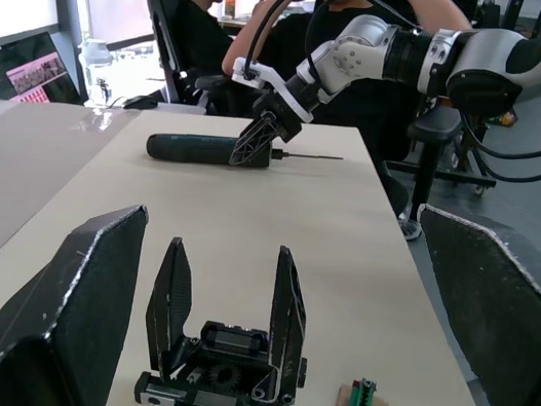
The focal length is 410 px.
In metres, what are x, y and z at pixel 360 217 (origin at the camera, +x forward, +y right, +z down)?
(0.459, 0.100, 0.016)

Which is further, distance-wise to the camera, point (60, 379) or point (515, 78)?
point (515, 78)

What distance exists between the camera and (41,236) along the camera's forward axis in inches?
15.19

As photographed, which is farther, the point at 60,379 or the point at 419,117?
the point at 419,117

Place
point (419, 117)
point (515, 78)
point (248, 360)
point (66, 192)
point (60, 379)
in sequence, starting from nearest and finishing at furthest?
point (60, 379) → point (248, 360) → point (515, 78) → point (66, 192) → point (419, 117)

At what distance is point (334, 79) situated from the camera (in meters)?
0.484

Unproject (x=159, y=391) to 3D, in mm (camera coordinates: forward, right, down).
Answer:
(193, -53, 89)

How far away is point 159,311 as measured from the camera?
0.570ft

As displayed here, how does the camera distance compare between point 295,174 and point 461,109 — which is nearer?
point 461,109

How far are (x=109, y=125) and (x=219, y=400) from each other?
22.38 inches

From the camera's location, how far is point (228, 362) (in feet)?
0.692

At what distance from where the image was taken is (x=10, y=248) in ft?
1.203

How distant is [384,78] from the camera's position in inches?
17.59

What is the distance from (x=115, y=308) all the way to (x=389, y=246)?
37.3cm

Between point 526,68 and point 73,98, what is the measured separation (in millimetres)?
1071

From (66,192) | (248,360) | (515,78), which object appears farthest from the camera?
(66,192)

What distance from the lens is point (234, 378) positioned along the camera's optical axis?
0.666ft

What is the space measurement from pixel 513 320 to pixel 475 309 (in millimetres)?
10

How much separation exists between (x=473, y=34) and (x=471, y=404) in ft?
1.080

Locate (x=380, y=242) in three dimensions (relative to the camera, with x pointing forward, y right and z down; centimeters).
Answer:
(42.3, 11.2, 4.0)

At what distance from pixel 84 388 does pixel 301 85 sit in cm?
47.2

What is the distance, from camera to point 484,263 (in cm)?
7.7

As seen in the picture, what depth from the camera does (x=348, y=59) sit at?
0.453 m
